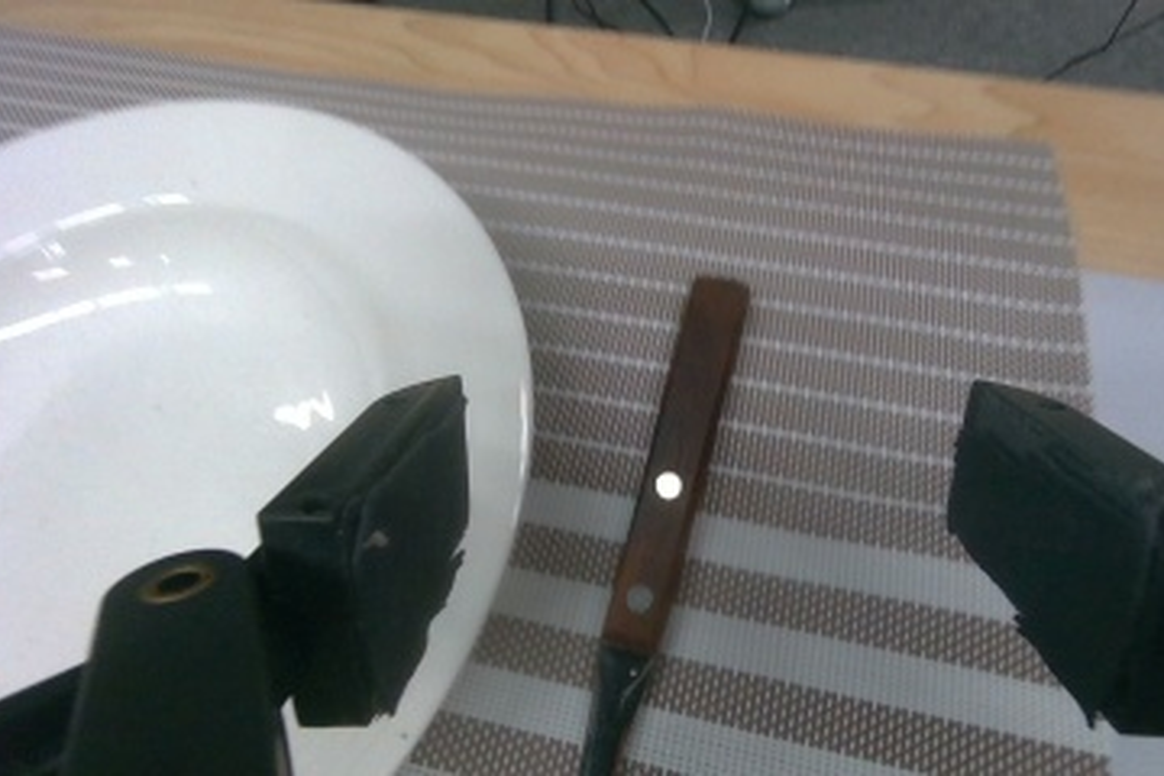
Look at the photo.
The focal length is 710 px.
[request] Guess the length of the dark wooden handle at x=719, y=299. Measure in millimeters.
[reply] 96
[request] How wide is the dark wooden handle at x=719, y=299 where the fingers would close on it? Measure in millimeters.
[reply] 12
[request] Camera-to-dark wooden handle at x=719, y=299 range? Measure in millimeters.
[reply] 189
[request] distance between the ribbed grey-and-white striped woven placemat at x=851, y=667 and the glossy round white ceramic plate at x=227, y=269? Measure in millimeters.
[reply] 193
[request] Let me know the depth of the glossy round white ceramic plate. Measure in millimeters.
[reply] 197
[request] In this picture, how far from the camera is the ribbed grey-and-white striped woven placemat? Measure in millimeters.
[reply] 154
